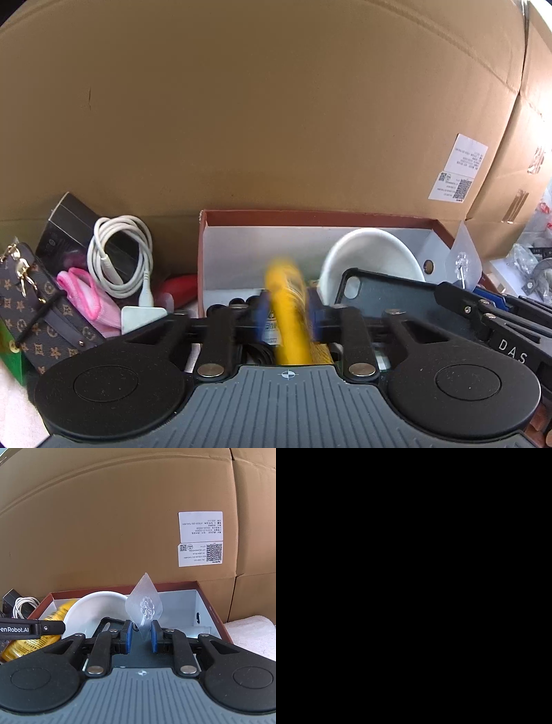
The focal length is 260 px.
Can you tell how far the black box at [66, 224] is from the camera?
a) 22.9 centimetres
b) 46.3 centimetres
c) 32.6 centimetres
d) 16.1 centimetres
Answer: d) 16.1 centimetres
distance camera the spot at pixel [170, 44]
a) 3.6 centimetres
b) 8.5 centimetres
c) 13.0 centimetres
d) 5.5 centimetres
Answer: c) 13.0 centimetres
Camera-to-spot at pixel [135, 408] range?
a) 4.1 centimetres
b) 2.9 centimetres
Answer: a) 4.1 centimetres
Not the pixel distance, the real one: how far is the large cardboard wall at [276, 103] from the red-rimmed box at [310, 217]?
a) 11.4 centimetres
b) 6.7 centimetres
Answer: a) 11.4 centimetres
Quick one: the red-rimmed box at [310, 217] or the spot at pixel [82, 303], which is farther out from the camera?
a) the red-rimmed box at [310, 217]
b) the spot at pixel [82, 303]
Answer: a) the red-rimmed box at [310, 217]
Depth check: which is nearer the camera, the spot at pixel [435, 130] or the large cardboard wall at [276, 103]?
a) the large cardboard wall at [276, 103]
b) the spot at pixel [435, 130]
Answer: a) the large cardboard wall at [276, 103]
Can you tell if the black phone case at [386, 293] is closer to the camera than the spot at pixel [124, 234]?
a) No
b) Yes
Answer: b) Yes
